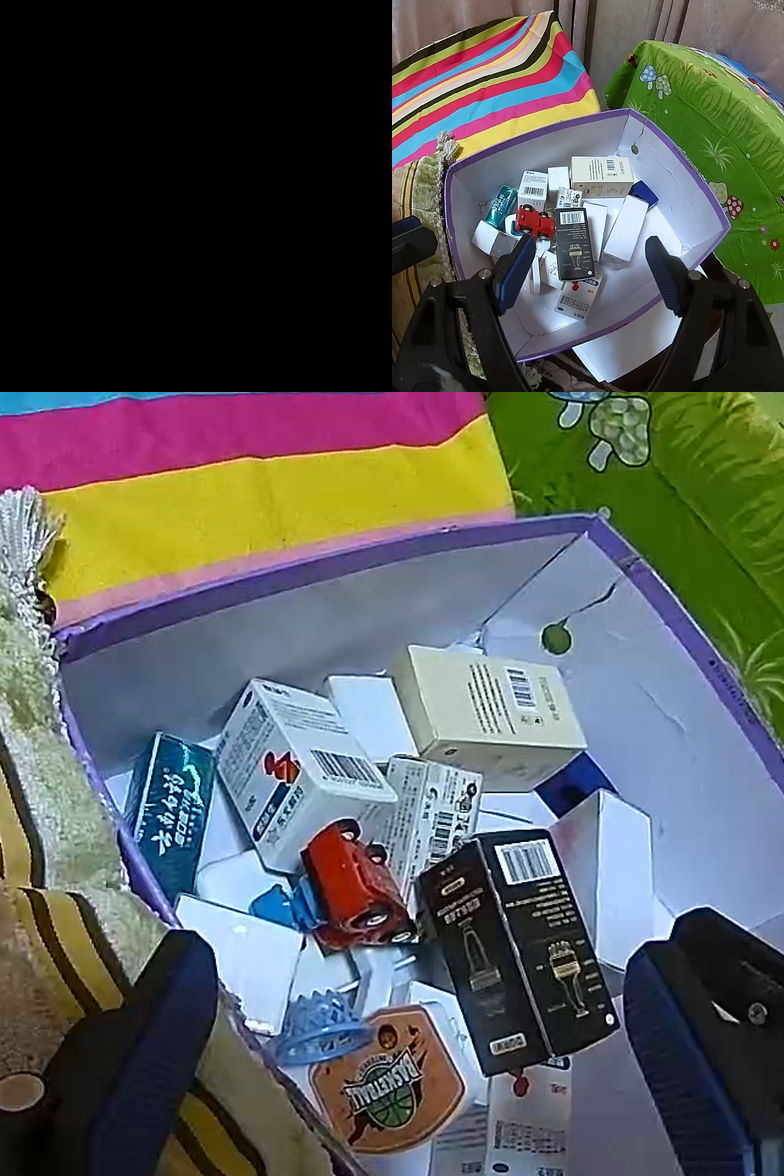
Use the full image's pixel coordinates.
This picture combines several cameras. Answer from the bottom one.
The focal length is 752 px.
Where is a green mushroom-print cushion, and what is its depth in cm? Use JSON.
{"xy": [773, 538], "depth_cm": 47.0}
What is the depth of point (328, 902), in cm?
25.7
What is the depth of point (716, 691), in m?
0.37
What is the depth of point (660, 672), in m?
0.39
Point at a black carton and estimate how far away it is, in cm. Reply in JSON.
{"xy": [529, 955], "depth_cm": 24.9}
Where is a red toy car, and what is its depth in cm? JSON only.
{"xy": [355, 888], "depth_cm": 25.2}
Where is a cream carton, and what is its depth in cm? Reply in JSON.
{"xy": [493, 703], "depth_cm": 35.1}
